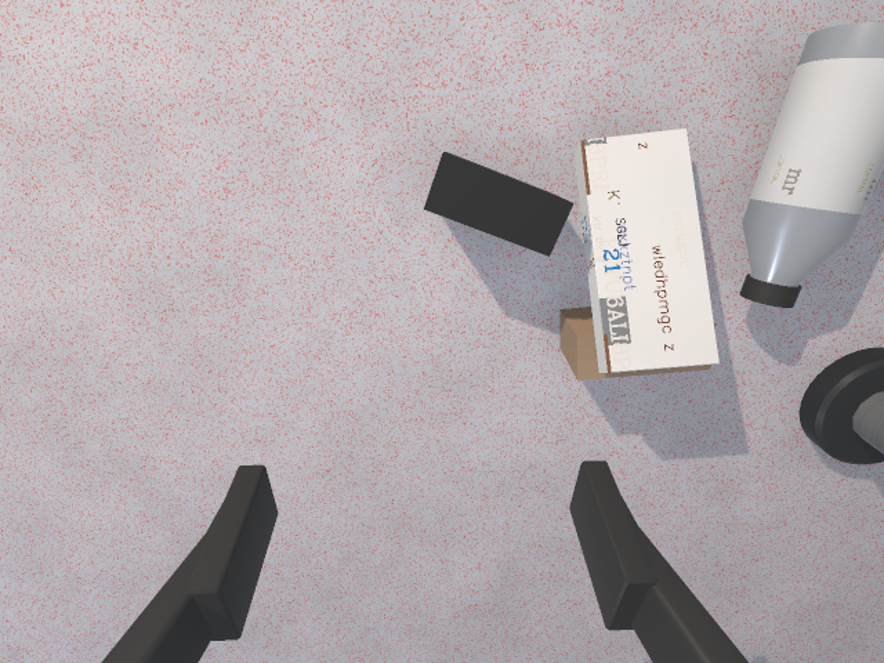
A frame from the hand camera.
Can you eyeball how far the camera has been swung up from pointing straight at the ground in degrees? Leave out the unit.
21
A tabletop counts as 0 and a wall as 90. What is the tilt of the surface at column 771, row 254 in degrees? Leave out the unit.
58
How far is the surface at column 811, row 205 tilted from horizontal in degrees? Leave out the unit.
29
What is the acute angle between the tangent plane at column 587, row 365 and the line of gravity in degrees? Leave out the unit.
90
